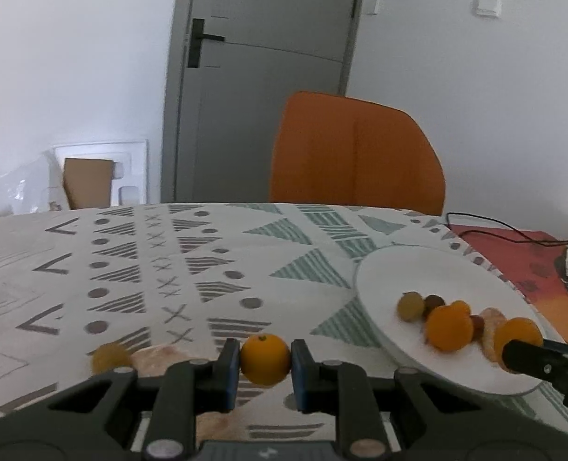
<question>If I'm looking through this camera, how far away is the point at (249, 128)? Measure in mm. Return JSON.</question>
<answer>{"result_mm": 1607}</answer>
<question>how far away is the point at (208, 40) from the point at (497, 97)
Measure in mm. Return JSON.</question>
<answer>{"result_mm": 1172}</answer>
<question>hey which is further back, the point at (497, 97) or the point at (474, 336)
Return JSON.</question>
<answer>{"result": "point at (497, 97)"}</answer>
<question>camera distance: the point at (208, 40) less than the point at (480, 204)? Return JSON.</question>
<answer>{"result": false}</answer>
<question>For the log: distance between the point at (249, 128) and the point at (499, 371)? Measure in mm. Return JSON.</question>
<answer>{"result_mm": 1533}</answer>
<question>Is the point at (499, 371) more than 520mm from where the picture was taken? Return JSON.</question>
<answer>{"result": false}</answer>
